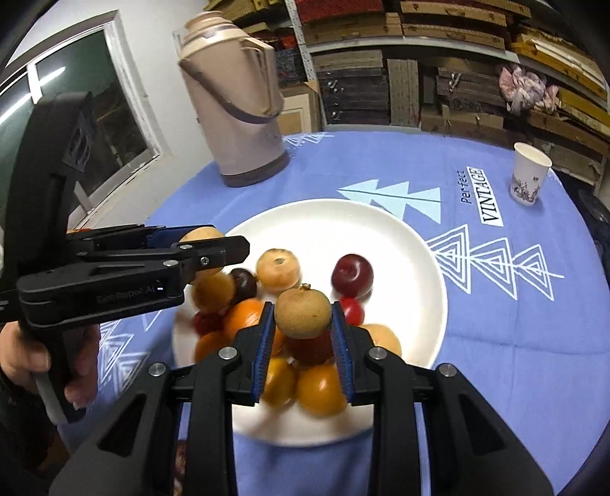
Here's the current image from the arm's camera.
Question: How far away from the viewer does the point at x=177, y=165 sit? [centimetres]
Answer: 125.0 centimetres.

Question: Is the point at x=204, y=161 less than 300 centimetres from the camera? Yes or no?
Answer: Yes.

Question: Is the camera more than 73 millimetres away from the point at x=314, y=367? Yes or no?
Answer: Yes.

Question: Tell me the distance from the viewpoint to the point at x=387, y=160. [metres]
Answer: 0.400 metres.

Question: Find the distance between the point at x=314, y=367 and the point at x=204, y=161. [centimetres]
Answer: 157.7 centimetres.

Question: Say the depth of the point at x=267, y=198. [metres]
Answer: 0.394 metres.

